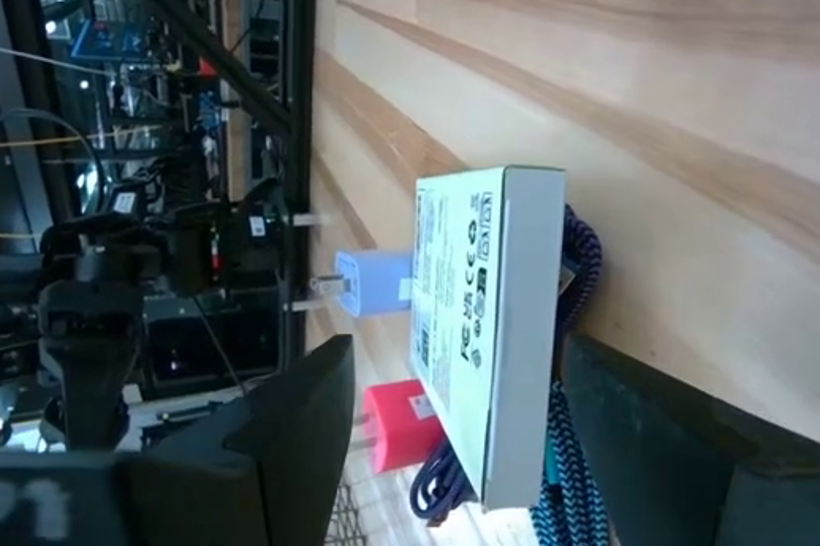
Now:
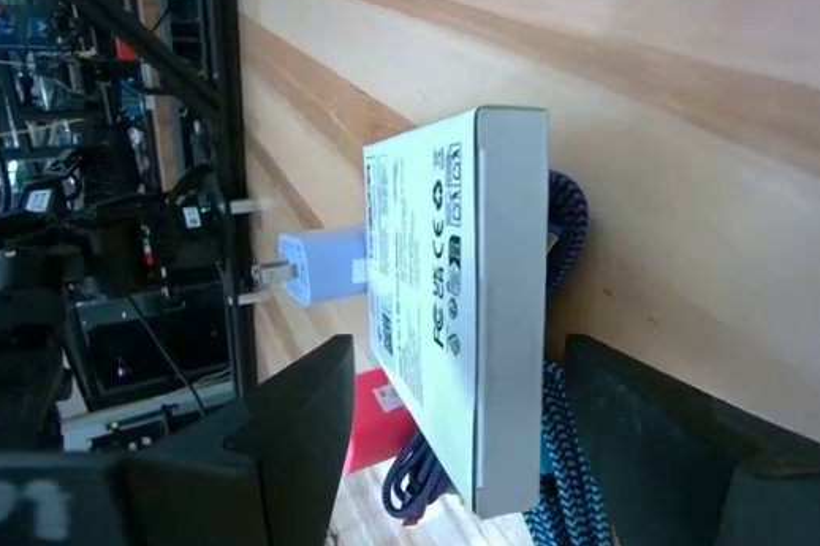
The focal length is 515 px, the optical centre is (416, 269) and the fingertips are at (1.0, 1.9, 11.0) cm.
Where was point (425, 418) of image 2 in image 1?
[450, 425]
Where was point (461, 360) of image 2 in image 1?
[481, 372]
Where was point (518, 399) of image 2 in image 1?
[526, 406]
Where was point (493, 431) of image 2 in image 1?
[503, 431]
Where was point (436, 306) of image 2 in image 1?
[464, 325]
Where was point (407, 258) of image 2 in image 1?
[445, 282]
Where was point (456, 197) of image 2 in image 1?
[486, 236]
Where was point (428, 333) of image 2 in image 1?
[457, 348]
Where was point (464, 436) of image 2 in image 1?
[479, 437]
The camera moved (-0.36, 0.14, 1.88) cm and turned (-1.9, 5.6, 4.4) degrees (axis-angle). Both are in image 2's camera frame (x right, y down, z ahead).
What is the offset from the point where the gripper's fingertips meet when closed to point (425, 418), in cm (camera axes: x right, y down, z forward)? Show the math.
In image 1: (450, 425)
Lens distortion: small
Without the rotation = (450, 425) rotated by (1.9, -5.6, -4.4) degrees = (411, 405)
Parallax in x = 411 − 425 = -14 px
Pixels from centre = 411 − 416 = -5 px
Depth = (focal length × move right − pixels from centre × move ahead) / parallax = (515 × (-0.36) − (-5) × 1.88) / (-14) = (-185.4 − (-9.4)) / (-14) = -176 / (-14) = 12.6 cm
Right of the camera = (x − centre x) × depth / focal length = (425 − 416) × 12.6 / 515 = 0.2 cm
Down from the camera = (y − centre y) × depth / focal length = (418 − 269) × 12.6 / 515 = 3.6 cm
Offset = (right, down, depth) − fingertips = (0.2, 3.6, 12.6) − (1.0, 1.9, 11.0) = (-0.8, 1.7, 1.6) cm
Between the fingers? no
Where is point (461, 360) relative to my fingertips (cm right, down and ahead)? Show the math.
In image 1: (481, 372)
Lens distortion: small
Without the rotation = (481, 372) rotated by (1.9, -5.6, -4.4) degrees = (437, 350)
Parallax in x = 437 − 461 = -24 px
Pixels from centre = 437 − 416 = 21 px
Depth = (focal length × move right − pixels from centre × move ahead) / parallax = (515 × (-0.36) − 21 × 1.88) / (-24) = (-185.4 − 39.48) / (-24) = -224.88 / (-24) = 9.4 cm
Right of the camera = (x − centre x) × depth / focal length = (461 − 416) × 9.4 / 515 = 0.8 cm
Down from the camera = (y − centre y) × depth / focal length = (360 − 269) × 9.4 / 515 = 1.7 cm
Offset = (right, down, depth) − fingertips = (0.8, 1.7, 9.4) − (1.0, 1.9, 11.0) = (-0.2, -0.2, -1.6) cm
Between the fingers? yes
